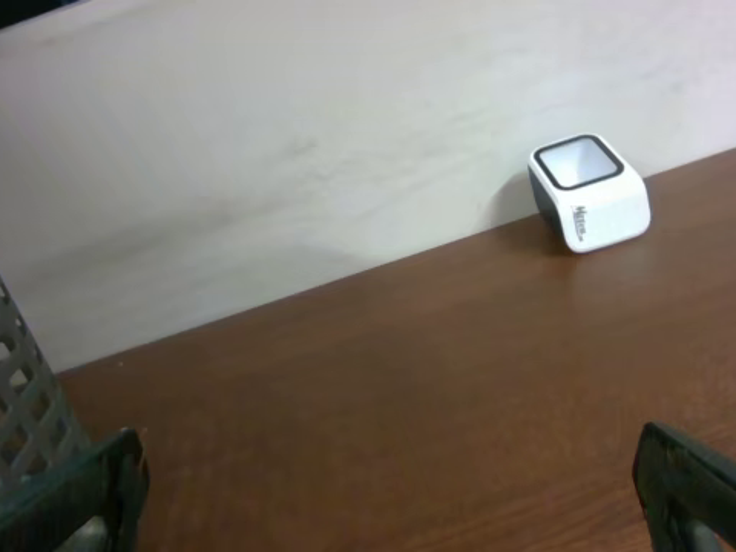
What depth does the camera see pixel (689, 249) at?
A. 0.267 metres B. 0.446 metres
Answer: B
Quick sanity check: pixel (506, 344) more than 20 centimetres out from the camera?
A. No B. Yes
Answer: B
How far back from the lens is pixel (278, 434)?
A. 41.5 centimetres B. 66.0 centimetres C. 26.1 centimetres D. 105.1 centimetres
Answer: A
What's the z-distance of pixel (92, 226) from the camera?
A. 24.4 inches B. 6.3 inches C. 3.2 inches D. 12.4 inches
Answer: A
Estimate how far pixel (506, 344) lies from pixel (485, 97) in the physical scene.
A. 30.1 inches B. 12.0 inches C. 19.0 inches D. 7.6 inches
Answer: B
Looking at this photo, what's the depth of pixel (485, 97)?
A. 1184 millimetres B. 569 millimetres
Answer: B
